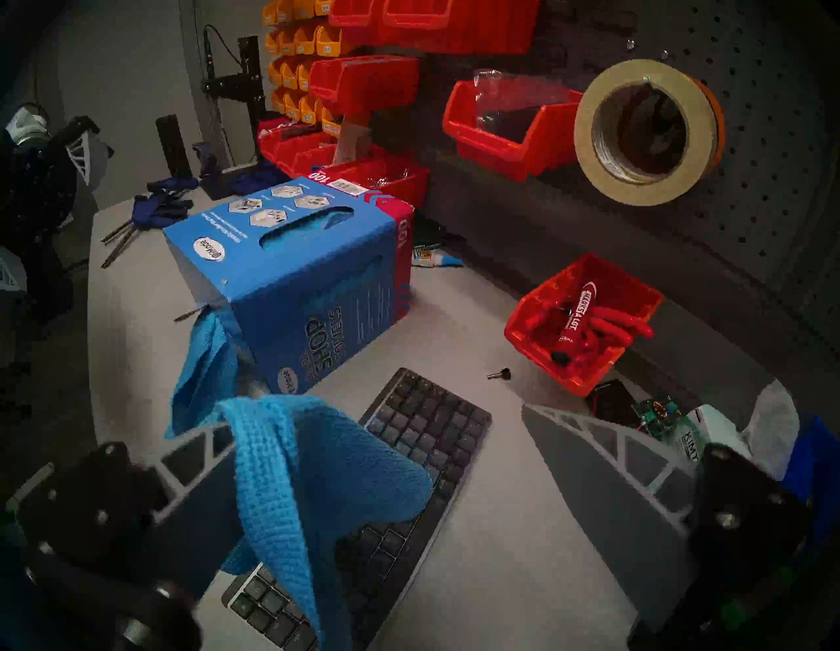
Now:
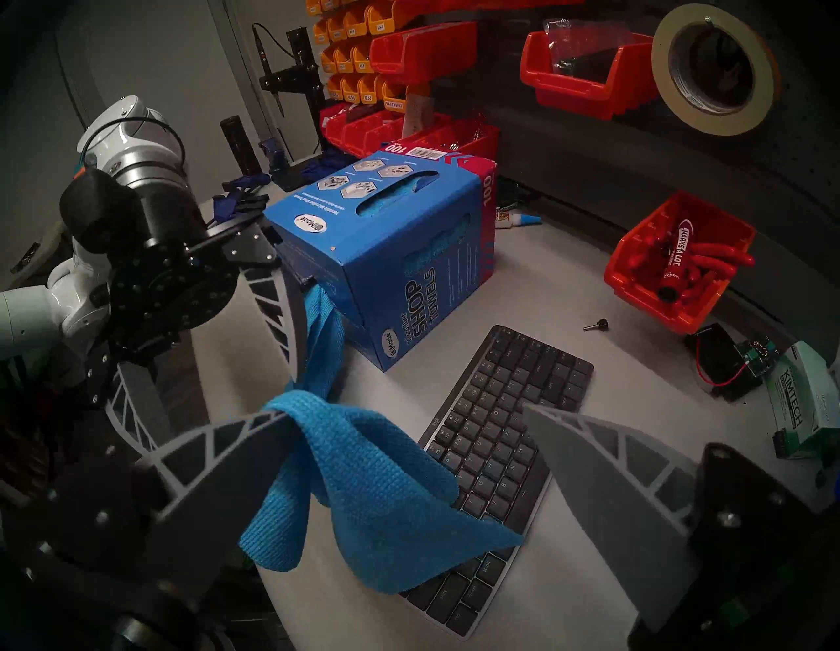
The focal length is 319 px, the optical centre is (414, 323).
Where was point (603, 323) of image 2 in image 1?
[506, 372]
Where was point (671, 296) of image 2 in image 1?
[563, 360]
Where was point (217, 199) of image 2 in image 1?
[138, 199]
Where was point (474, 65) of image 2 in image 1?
[412, 103]
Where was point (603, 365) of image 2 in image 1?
[502, 415]
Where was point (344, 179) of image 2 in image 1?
[257, 203]
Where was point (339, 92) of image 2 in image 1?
[281, 105]
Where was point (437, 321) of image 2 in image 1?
[343, 359]
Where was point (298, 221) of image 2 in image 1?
[198, 244]
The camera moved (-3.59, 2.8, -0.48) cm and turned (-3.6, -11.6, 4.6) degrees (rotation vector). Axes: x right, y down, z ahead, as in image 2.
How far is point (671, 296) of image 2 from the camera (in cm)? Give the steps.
Same point in image 1: (563, 360)
Lens distortion: too large to triangulate
Depth by eye: about 25.9 cm
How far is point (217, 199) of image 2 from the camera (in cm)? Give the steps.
Same point in image 1: (138, 199)
Lens distortion: too large to triangulate
Depth by eye: about 78.3 cm
